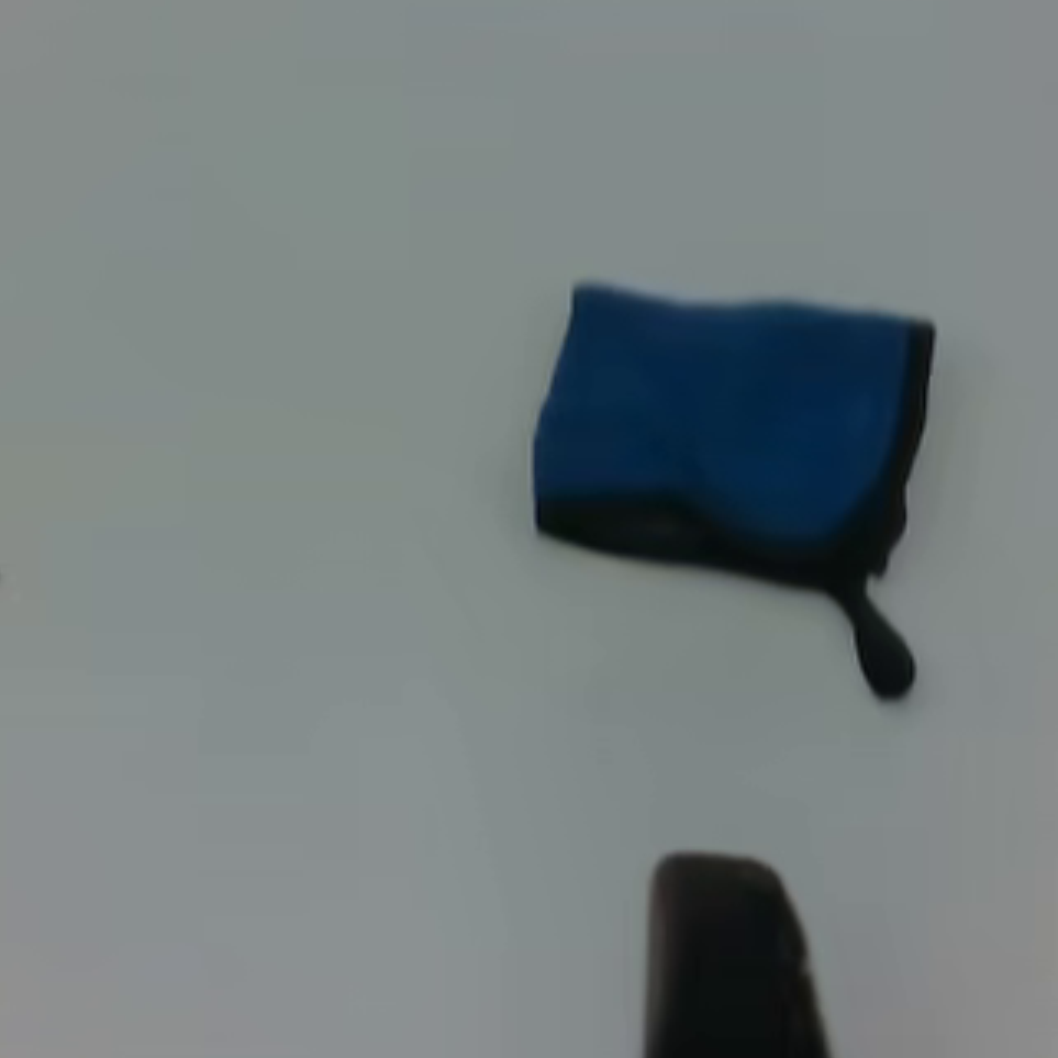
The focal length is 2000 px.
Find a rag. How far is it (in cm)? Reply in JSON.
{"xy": [730, 433], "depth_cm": 63.6}
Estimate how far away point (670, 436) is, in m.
0.64
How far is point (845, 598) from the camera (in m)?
0.61
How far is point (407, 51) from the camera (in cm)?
77.5
